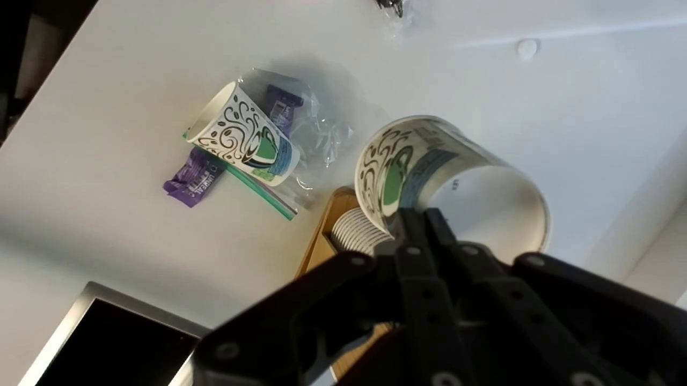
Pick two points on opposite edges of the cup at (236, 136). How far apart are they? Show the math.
Actual span ≈ 13.0 cm
Endpoints: (206, 106), (282, 181)
Span in pixels = √((282 − 206)² + (181 − 106)²) = 107 px
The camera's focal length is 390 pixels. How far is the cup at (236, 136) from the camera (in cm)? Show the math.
Distance from the camera = focal length × actual span ÷ span in pixels = 390 × 13.0 ÷ 107 = 47.4 cm
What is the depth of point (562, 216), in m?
0.74
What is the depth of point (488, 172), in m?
0.17
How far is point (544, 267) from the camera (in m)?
0.12
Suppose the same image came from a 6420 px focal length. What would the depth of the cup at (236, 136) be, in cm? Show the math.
Distance from the camera = focal length × actual span ÷ span in pixels = 6420 × 13.0 ÷ 107 = 780.0 cm
